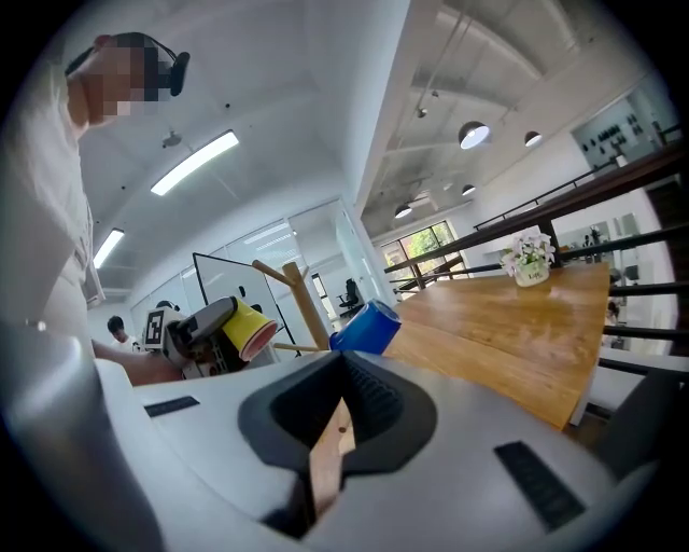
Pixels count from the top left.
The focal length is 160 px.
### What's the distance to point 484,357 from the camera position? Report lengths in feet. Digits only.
0.9

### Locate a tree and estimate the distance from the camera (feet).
303,303, 0.7 feet

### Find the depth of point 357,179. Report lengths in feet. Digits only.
6.7

